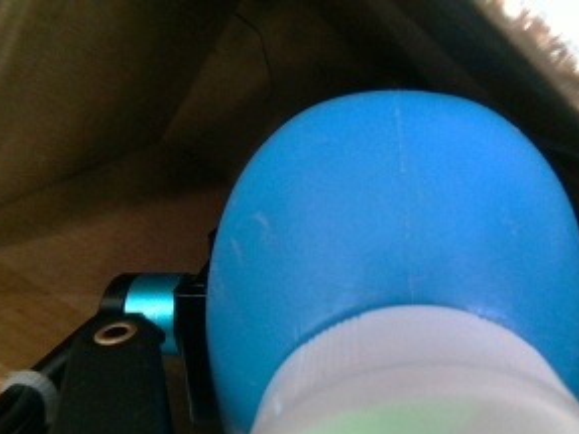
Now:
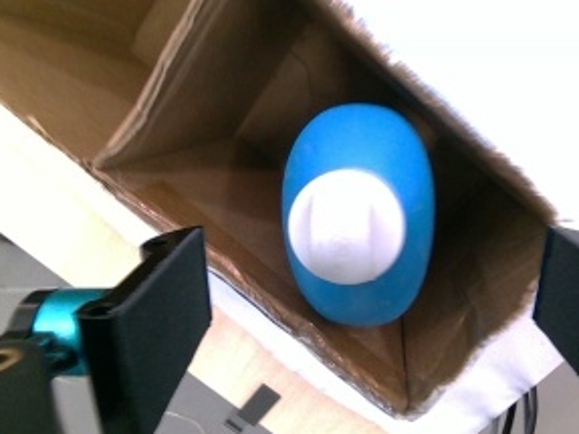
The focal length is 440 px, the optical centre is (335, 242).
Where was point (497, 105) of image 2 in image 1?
hidden
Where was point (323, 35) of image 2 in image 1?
out of view
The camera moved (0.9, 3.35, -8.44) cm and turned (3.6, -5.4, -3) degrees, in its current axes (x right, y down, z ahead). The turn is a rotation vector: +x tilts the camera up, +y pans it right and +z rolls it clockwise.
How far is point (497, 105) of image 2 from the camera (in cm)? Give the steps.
Same point in image 1: hidden, so can't triangulate
Depth by eye ~ 28.8 cm
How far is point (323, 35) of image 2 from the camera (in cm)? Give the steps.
Same point in image 1: out of view, so can't triangulate
Depth by eye ~ 28.8 cm
